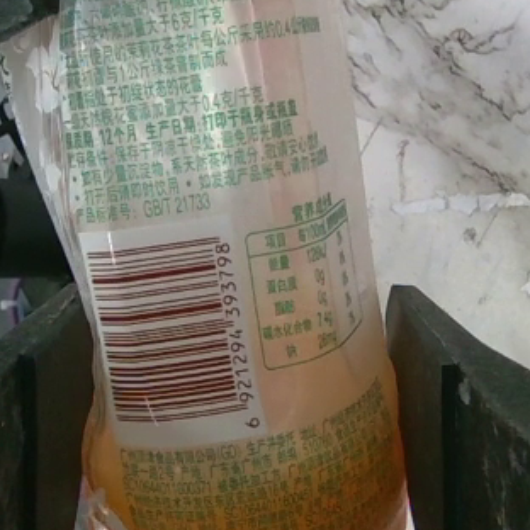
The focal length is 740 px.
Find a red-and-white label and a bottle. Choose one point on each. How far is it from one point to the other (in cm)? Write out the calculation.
Red-and-white label: pixel (163, 270), depth ≈ 10.7 cm
Bottle: pixel (179, 84), depth ≈ 10.4 cm
Difference across the image ≈ 2.7 cm
Depth difference = 10.7 - 10.4 = 0.3 cm
Straight-line distance = sqrt(difference across the image^2 + depth difference^2) = sqrt(2.7^2 + 0.3^2) = 2.7 cm
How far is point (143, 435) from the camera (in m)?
0.110
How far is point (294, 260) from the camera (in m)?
0.109
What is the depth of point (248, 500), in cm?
10.9
